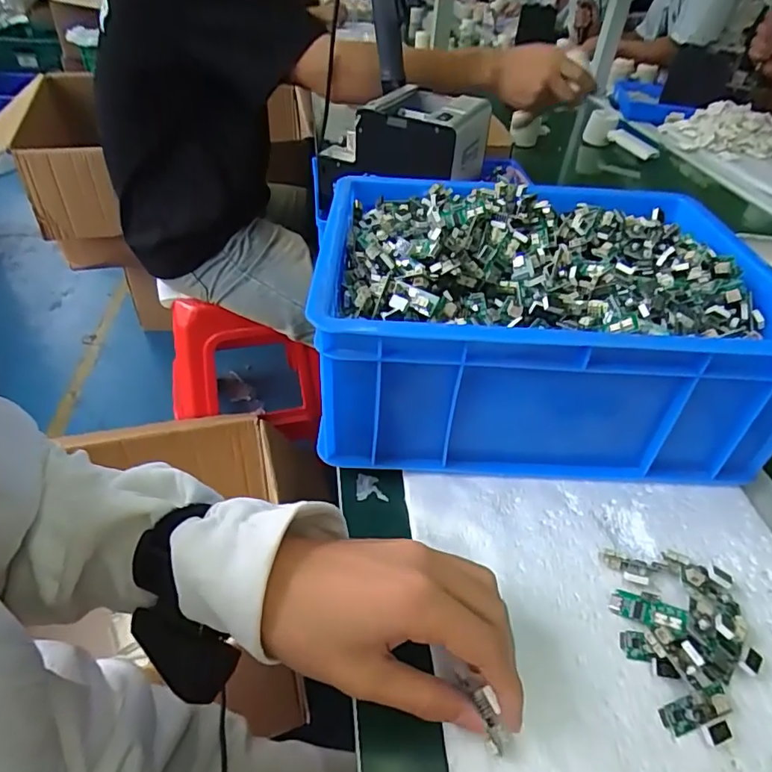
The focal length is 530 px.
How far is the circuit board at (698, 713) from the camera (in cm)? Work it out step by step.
Opposite edges: (668, 730), (728, 703)
True size ≈ 3.4 cm
Apparent size = √((728 - 668)² + (730 - 703)²) = 66 px
Distance from the camera = focal length × true size / apparent size = 530 × 3.4 / 66 = 27.3 cm
